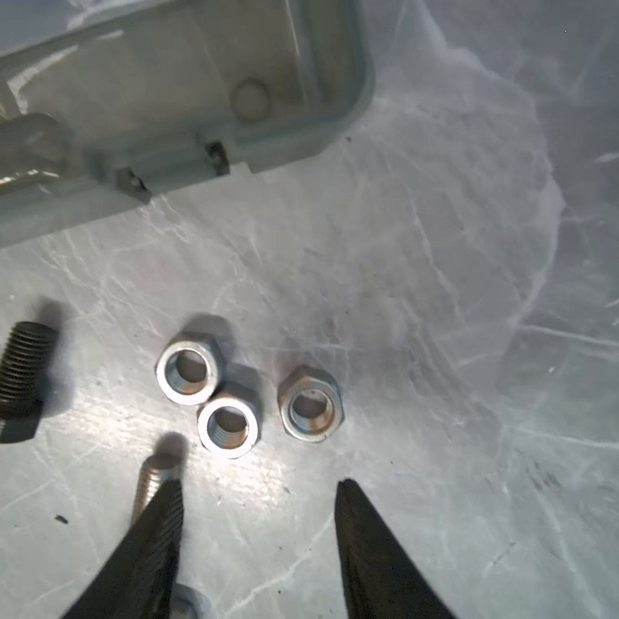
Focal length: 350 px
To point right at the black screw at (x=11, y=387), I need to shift 9 cm to the left and 0 cm up.
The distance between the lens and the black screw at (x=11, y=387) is 13 cm.
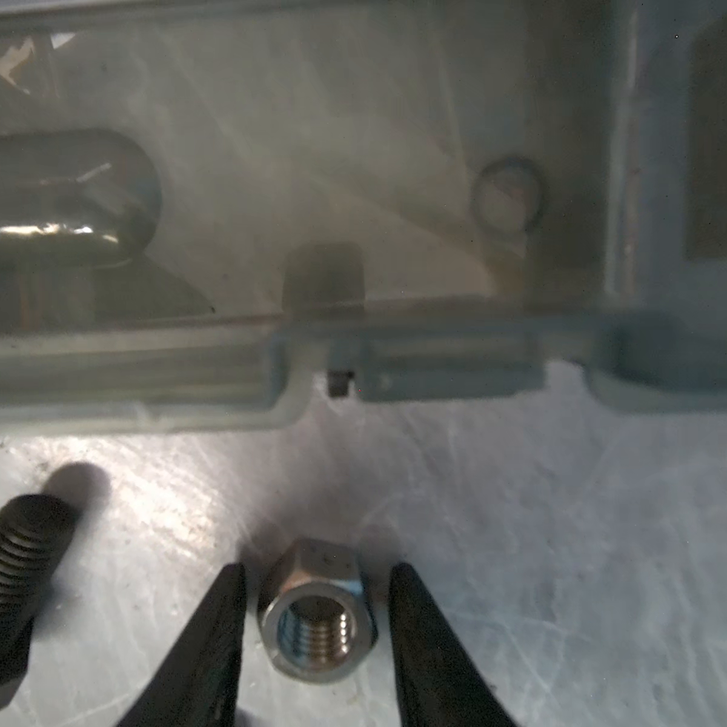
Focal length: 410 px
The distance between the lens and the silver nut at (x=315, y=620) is 9 cm.
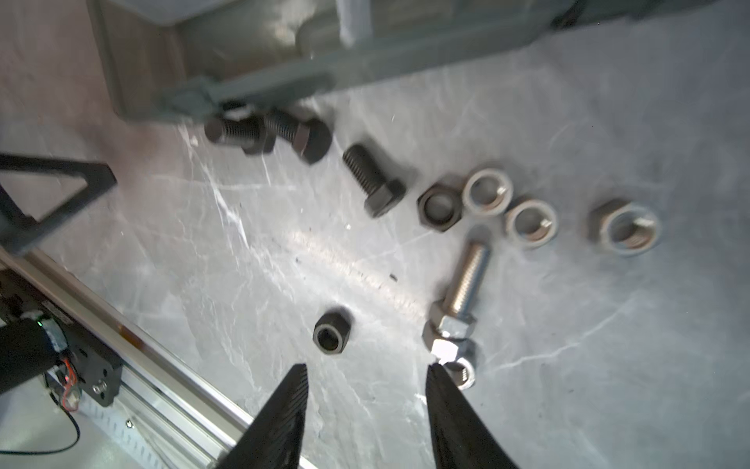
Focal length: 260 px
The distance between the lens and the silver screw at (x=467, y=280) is 15 cm.
